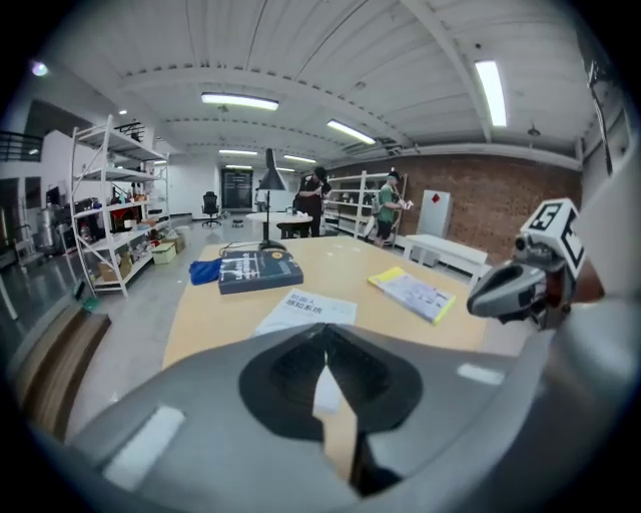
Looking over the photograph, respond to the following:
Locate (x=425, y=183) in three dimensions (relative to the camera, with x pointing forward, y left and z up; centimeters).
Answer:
(307.4, -246.9, 156.6)

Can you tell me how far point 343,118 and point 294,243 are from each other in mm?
3382

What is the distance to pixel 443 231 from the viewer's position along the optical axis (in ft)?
8.156

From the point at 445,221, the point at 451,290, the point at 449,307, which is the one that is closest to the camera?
the point at 449,307

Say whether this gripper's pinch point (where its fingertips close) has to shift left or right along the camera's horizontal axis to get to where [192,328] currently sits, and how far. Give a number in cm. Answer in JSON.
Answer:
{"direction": "left", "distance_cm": 28.6}

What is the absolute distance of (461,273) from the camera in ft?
8.060

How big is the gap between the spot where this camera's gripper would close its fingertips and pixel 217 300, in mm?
379

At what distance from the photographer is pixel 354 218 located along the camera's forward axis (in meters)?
4.412

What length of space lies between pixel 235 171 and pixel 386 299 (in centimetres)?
697.4

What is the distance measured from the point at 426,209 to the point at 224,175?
6915 mm

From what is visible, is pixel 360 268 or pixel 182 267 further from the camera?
pixel 182 267

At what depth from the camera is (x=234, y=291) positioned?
0.381 meters

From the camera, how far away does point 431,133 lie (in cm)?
240.3

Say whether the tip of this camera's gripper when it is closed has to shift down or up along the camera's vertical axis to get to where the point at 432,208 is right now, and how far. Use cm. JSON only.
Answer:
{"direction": "up", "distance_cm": 83.1}

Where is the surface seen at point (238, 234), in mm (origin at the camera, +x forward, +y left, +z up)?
(3817, 2289, 378)

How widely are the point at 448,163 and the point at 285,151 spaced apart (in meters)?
5.280

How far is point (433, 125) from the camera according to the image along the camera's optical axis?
208.9 cm

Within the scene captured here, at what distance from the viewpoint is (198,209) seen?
5.155 m

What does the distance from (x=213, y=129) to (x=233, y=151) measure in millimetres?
1041

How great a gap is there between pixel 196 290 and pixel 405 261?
3.018 feet

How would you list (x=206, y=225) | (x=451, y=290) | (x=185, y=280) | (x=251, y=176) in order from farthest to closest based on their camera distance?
(x=251, y=176), (x=206, y=225), (x=185, y=280), (x=451, y=290)

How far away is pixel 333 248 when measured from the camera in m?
0.849

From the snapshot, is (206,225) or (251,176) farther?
(251,176)

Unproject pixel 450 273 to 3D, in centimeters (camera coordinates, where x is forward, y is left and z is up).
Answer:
(243.4, -250.3, -47.8)

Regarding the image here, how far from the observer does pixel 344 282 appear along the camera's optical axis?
513 mm

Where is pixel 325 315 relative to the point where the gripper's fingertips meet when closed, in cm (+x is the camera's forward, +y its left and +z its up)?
(22.7, 0.2, -10.3)

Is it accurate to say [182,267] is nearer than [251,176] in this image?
Yes
